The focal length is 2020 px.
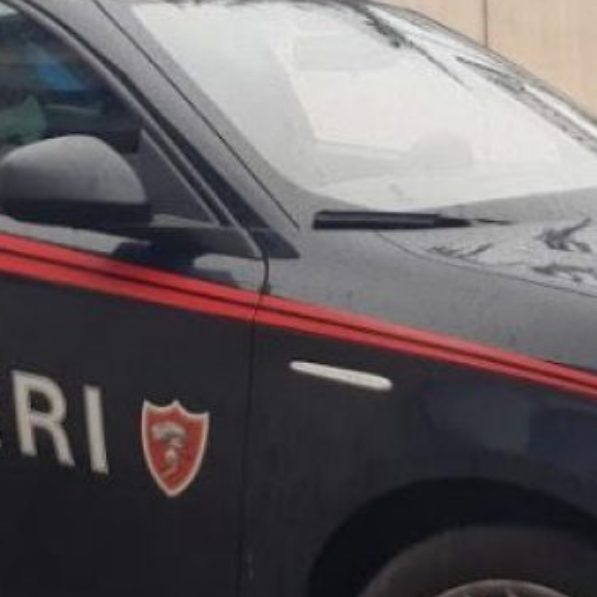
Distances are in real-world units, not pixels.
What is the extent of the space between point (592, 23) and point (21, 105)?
8.15 m

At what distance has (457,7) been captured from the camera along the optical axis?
35.0 feet

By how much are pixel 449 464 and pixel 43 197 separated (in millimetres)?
848

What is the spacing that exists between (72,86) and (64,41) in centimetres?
9

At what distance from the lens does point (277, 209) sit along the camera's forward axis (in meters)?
3.44

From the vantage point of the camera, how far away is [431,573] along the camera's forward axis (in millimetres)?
3076

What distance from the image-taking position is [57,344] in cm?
352

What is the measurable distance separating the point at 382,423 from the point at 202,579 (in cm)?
46

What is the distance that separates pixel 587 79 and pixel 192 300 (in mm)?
8493

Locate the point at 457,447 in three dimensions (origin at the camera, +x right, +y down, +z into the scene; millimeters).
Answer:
(241, 225, 3043)

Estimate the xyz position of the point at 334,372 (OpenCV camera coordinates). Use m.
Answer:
(0.06, 0.12, 3.21)

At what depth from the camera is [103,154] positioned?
3.42 m

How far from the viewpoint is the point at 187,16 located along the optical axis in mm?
3907

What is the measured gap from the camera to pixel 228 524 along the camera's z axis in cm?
333

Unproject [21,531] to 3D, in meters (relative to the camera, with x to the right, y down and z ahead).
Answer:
(-0.49, 0.41, 3.59)

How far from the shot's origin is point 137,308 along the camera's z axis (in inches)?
135

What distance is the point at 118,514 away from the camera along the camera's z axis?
136 inches

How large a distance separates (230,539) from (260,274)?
44 centimetres
